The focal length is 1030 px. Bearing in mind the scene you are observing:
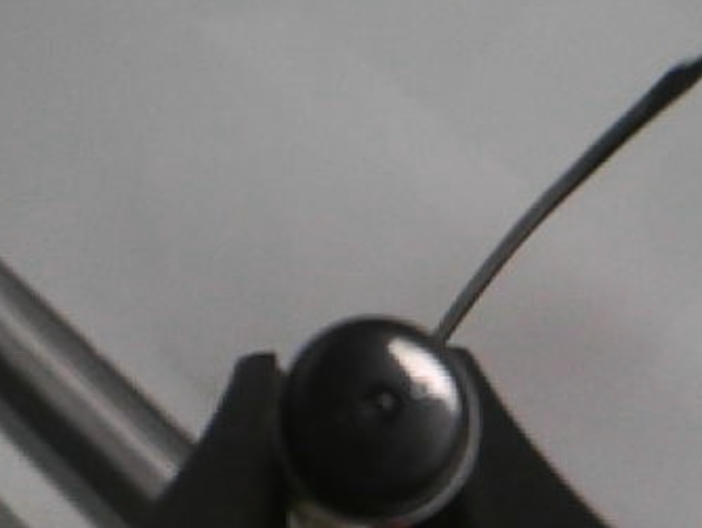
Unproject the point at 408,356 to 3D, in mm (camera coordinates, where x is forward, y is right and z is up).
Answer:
(84, 5, -7)

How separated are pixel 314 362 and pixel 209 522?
14mm

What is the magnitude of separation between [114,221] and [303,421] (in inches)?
5.28

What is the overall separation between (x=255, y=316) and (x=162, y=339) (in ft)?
0.080

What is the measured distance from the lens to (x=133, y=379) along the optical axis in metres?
0.213

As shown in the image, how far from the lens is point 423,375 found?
84 mm

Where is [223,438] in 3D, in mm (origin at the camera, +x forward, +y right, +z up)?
(95, -11, -15)

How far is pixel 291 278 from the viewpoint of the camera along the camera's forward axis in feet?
0.623

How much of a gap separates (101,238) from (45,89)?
3.3 cm

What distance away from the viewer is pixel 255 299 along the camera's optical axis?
0.641 feet

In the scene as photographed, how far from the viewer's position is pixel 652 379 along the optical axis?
0.168 m

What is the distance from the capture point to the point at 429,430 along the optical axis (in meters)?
0.082

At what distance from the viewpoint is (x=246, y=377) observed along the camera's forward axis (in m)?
0.108

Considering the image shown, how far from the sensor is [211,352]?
205mm

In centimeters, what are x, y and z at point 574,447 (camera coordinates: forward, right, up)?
(17.4, 3.7, -3.0)

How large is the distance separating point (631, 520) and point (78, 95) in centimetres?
12.8

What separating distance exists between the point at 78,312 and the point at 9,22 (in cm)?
6.1

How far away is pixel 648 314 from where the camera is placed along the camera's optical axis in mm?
167
